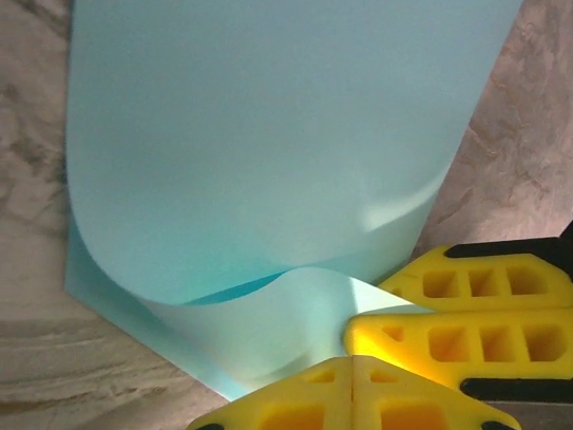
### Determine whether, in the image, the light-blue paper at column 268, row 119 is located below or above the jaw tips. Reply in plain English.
The light-blue paper at column 268, row 119 appears above the jaw tips in the image.

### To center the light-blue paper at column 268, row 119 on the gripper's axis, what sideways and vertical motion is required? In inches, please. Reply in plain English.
In gripper coordinates, pointing the fingers straight at the light-blue paper at column 268, row 119 calls for a shift of 0.6 inches to the left and 2.2 inches up.

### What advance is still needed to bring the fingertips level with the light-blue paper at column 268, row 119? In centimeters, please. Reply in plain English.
Along the tool axis, the light-blue paper at column 268, row 119 sits beyond the tool tip by 1.1 centimeters.

